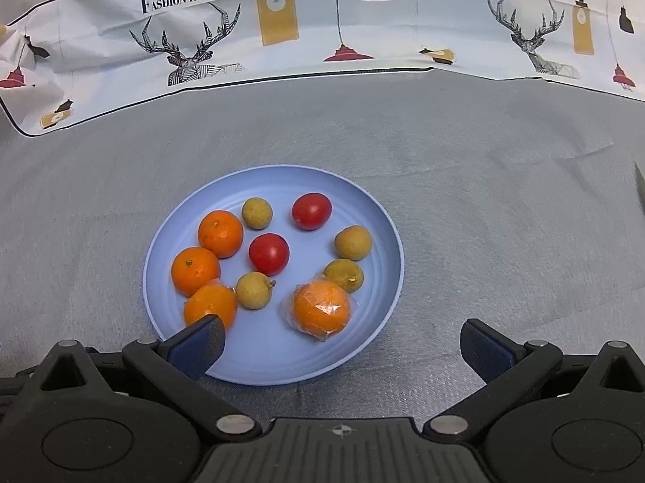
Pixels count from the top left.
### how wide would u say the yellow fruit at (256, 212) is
About 2.7 cm.

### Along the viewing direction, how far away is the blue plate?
About 23.8 cm.

